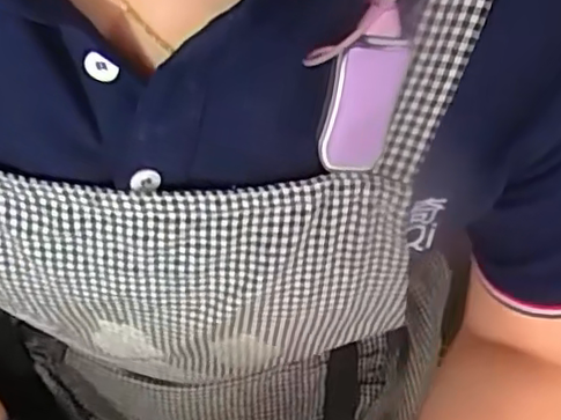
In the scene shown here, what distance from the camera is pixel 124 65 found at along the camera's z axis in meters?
0.25

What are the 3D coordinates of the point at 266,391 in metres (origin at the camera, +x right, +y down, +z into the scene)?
(-0.010, 0.128, 0.502)

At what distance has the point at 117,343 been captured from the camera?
0.37 metres

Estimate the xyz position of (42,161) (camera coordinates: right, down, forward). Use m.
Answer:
(-0.090, -0.018, 0.270)

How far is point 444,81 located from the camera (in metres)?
0.25

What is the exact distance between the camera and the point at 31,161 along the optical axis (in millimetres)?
271

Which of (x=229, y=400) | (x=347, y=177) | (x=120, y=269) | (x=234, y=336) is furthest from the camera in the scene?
(x=229, y=400)

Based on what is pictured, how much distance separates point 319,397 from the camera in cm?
51.7

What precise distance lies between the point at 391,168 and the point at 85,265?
0.442 ft

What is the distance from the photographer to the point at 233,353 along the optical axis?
363 mm

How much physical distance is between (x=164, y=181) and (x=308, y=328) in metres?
0.11

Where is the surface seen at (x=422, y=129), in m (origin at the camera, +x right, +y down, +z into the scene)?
(0.053, -0.030, 0.264)

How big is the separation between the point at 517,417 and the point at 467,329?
63 mm

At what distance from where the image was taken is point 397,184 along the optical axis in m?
0.27

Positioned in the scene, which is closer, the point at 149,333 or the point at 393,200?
the point at 393,200

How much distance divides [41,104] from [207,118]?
0.200 feet

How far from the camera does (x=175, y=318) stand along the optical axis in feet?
1.08

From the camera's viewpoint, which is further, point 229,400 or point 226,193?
point 229,400

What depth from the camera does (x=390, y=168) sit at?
0.893 ft

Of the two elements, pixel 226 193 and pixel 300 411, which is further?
pixel 300 411

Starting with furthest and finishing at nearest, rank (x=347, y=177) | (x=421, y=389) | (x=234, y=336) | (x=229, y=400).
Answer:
1. (x=421, y=389)
2. (x=229, y=400)
3. (x=234, y=336)
4. (x=347, y=177)

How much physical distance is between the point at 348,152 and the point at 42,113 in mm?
113

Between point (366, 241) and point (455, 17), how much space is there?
0.320ft
